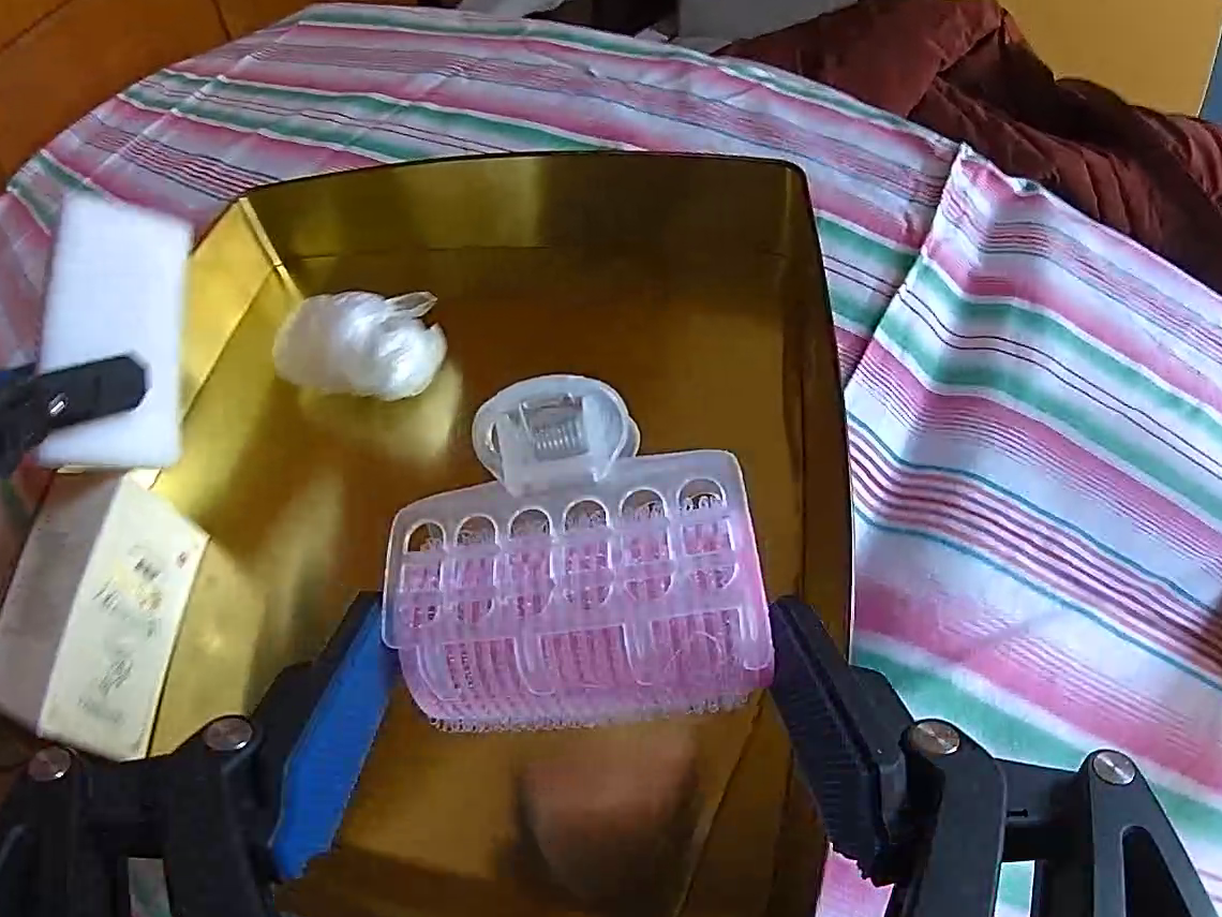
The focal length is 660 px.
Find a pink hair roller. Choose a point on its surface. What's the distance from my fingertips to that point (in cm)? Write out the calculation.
Where the fingertips would meet: pixel (584, 610), depth ~ 12.9 cm
Pink hair roller: pixel (583, 600), depth ~ 10.5 cm
Forward = object depth - fingertip depth = 10.5 - 12.9 = -2.4 cm
Right of the fingertips ~ 0.0 cm
Down from the fingertips ~ -0.8 cm
Straight-line distance = sqrt(forward**2 + right**2 + down**2) = sqrt((-2.4)**2 + 0.0**2 + (-0.8)**2) = 2.5 cm
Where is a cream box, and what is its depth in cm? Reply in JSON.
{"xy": [95, 625], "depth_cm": 16.9}
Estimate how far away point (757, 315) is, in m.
0.263
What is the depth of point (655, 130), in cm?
35.8
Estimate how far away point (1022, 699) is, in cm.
16.5
